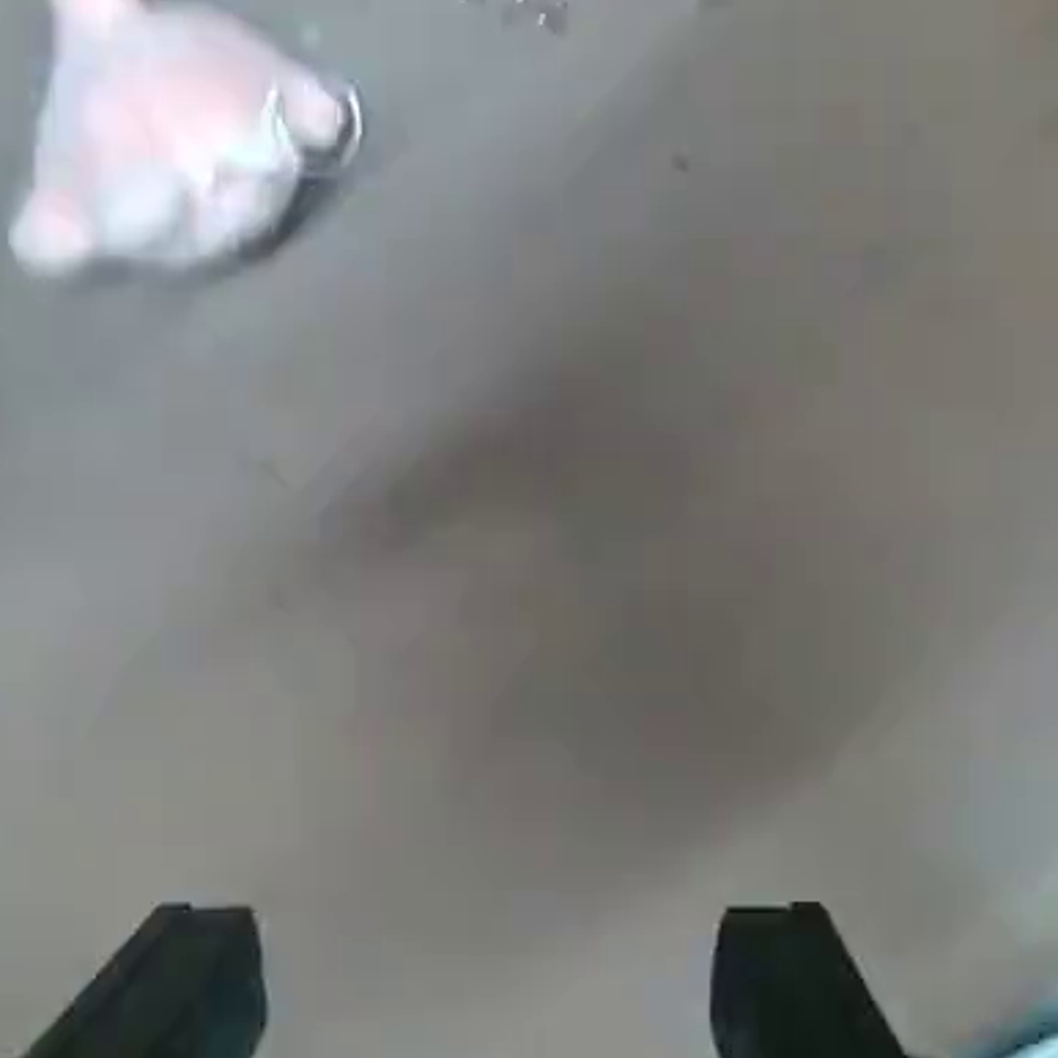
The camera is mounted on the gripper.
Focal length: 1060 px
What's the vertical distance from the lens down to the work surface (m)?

0.412

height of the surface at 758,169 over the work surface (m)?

0.000

